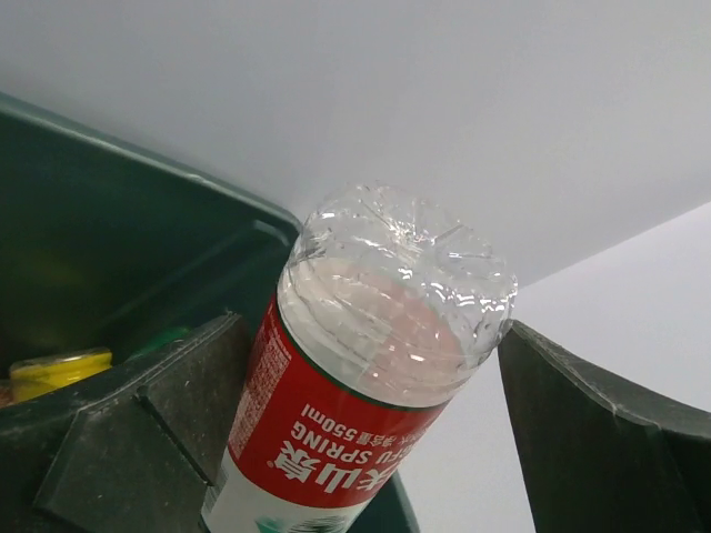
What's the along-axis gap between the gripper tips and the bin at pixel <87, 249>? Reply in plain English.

11.9 centimetres forward.

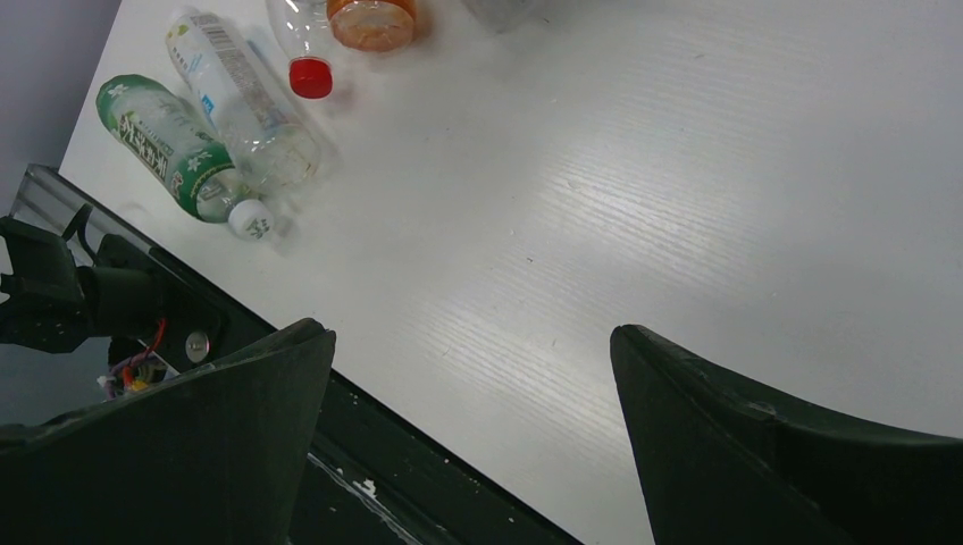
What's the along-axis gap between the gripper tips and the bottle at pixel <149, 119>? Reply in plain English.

28.2 centimetres forward.

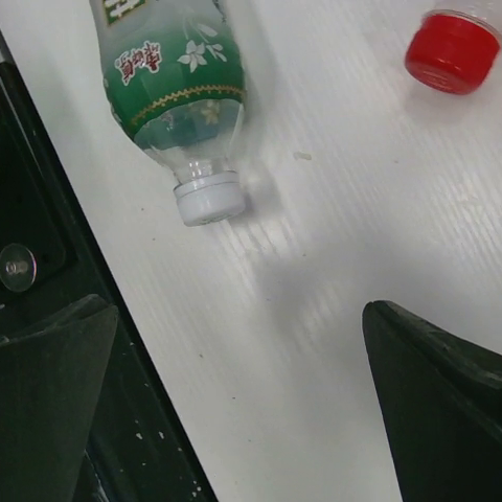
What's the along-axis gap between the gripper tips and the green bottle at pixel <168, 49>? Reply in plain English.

9.6 centimetres forward.

